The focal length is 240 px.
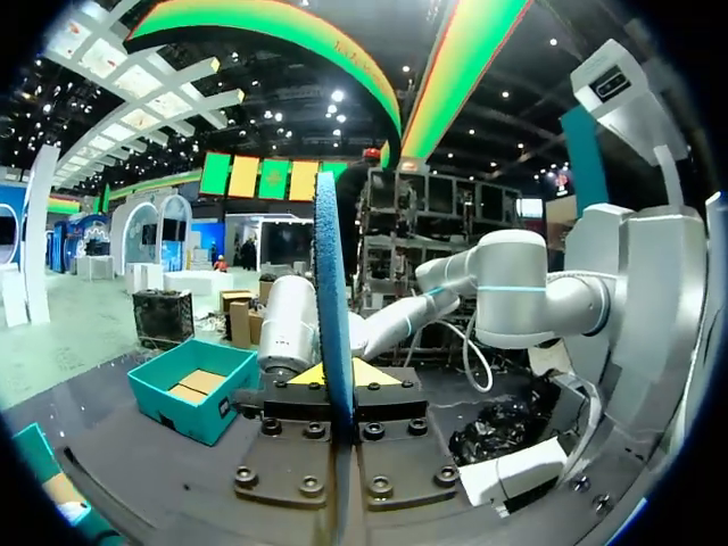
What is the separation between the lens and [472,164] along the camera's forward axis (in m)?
6.152

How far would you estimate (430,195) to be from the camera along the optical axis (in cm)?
228.8

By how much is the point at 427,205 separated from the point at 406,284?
831mm

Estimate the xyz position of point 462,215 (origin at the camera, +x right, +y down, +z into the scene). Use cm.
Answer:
(111.2, -58.8, 228.8)

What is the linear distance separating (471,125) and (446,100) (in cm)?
149.3

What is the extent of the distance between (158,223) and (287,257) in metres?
3.604

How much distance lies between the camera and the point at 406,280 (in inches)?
93.37

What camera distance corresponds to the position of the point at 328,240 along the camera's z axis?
0.266ft

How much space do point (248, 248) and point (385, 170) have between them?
530.2cm

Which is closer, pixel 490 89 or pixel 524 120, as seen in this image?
pixel 490 89

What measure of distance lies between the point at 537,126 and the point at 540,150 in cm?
101.1

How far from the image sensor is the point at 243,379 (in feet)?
2.129

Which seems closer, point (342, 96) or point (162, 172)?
point (342, 96)

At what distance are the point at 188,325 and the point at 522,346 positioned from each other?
315.2 cm

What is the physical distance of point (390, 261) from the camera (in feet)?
7.936

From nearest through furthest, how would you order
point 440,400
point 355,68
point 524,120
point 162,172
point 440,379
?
point 440,400 < point 440,379 < point 355,68 < point 524,120 < point 162,172

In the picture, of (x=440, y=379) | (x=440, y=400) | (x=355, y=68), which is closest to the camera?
(x=440, y=400)

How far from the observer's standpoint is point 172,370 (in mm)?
611

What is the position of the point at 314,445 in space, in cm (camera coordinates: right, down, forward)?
(-1.3, 5.5, 6.2)

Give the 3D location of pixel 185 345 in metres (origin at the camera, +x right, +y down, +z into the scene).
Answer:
(-0.638, 0.276, 0.714)

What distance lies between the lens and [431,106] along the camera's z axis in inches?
159.36

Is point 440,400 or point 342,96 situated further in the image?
point 342,96

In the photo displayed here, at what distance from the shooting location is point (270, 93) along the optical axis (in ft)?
14.214
